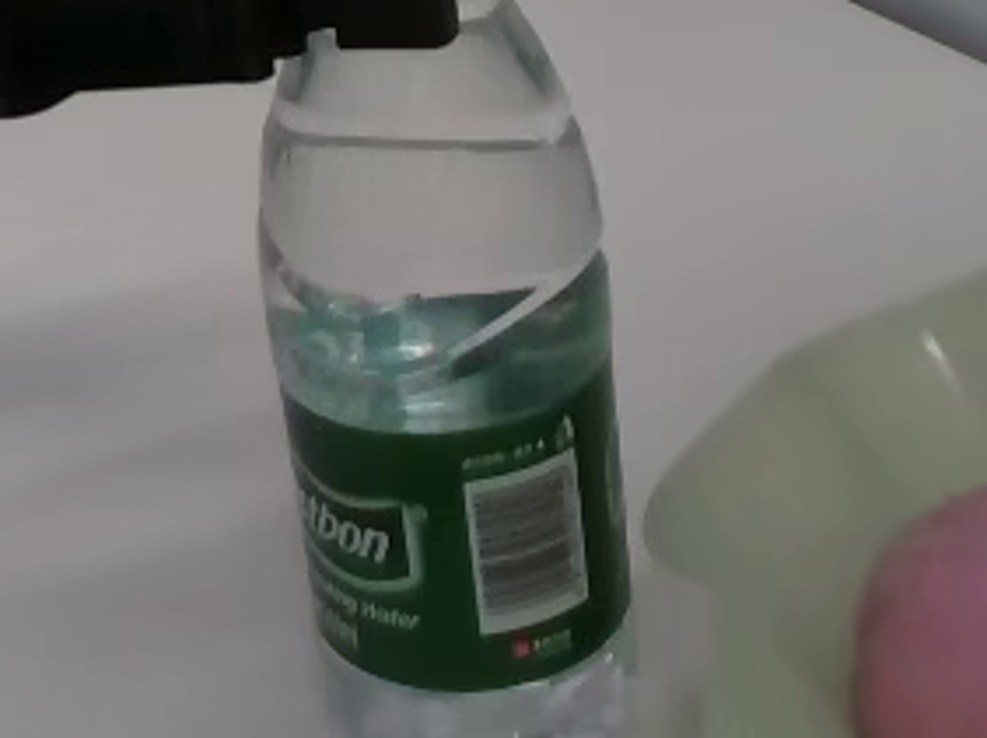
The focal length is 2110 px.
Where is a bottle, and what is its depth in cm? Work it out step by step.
Pixel: (435, 274)
Endpoints: (271, 320), (605, 283)
Apparent span = √((605 − 271)² + (320 − 283)²) = 336 px
True span ≈ 5.9 cm
Distance = focal length × true span ÷ apparent span = 2110 × 5.9 ÷ 336 = 37.1 cm
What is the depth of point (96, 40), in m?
0.332
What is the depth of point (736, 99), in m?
0.669
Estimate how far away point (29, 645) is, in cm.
45.8
